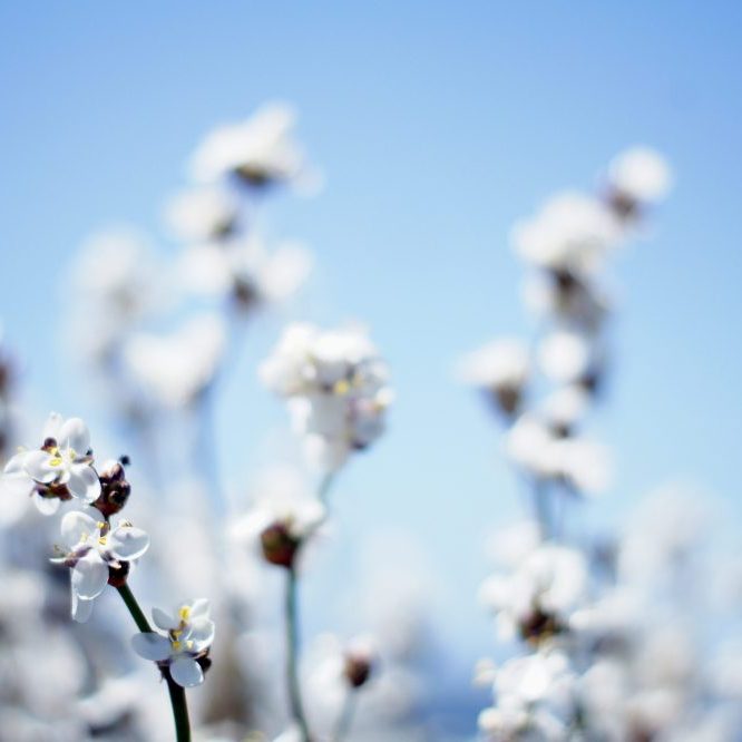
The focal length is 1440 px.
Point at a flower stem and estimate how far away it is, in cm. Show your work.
Position in the image: (293, 654)
Edges: (289, 567), (302, 741)
Span in the image = sqrt((302 - 289)^2 + (741 - 567)^2) = 174 px
Real span ≈ 3.0 cm
Depth = focal length * real span / span in the image = 1440 * 3.0 / 174 = 24.8 cm
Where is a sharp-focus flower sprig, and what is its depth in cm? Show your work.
Position in the image: (179, 642)
Edges: (171, 676), (192, 601)
Span in the image = sqrt((192 - 171)^2 + (676 - 601)^2) = 78 px
Real span ≈ 1.1 cm
Depth = focal length * real span / span in the image = 1440 * 1.1 / 78 = 20.3 cm
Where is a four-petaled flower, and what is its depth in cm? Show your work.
Position in the image: (96, 555)
Edges: (72, 617), (119, 521)
Span in the image = sqrt((119 - 72)^2 + (617 - 521)^2) = 107 px
Real span ≈ 1.4 cm
Depth = focal length * real span / span in the image = 1440 * 1.4 / 107 = 18.8 cm
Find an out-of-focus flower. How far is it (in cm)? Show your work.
Position in the image: (330, 389)
Edges: (300, 324), (358, 449)
Span in the image = sqrt((358 - 300)^2 + (449 - 324)^2) = 138 px
Real span ≈ 2.5 cm
Depth = focal length * real span / span in the image = 1440 * 2.5 / 138 = 26.1 cm
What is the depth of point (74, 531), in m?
0.189
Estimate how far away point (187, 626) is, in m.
0.196
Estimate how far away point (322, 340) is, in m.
0.260
